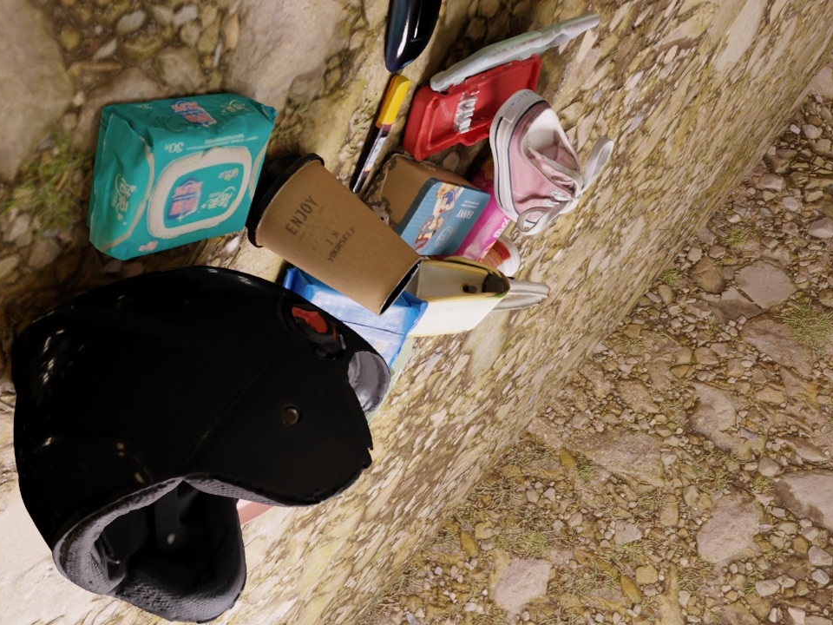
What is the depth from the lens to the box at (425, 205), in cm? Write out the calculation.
Edges: (376, 176), (467, 236)
Real span parallel to the image plane ≈ 11.7 cm
Apparent span = √((467 - 376)² + (236 - 176)²) = 109 px
Focal length ≈ 800 px
Depth = focal length · real span / apparent span = 800 · 11.7 / 109 = 85.9 cm
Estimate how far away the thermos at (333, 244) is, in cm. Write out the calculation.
Edges: (259, 184), (415, 272)
Real span parallel to the image plane ≈ 14.8 cm
Apparent span = √((415 - 259)² + (272 - 184)²) = 179 px
Depth = focal length · real span / apparent span = 800 · 14.8 / 179 = 66.1 cm
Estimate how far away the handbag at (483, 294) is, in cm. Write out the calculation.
Edges: (413, 294), (546, 284)
Real span parallel to the image plane ≈ 15.9 cm
Apparent span = √((546 - 413)² + (294 - 284)²) = 133 px
Depth = focal length · real span / apparent span = 800 · 15.9 / 133 = 95.6 cm
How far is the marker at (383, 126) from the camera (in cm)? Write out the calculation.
Edges: (402, 75), (356, 193)
Real span parallel to the image plane ≈ 11.7 cm
Apparent span = √((402 - 356)² + (193 - 75)²) = 127 px
Depth = focal length · real span / apparent span = 800 · 11.7 / 127 = 73.7 cm
